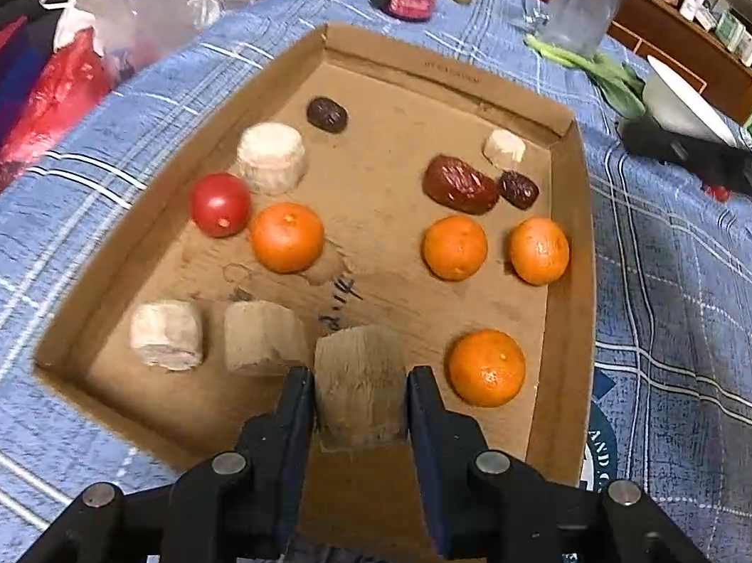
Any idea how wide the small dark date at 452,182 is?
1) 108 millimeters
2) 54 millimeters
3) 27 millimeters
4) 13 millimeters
3
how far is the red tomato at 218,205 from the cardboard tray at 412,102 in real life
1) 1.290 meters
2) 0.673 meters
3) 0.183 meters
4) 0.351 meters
3
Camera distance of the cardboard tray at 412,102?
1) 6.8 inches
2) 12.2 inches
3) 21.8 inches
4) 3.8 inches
2
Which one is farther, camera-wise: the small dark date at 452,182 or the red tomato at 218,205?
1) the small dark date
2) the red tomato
1
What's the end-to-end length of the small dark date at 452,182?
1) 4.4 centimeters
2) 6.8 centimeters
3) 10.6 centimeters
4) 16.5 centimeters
1
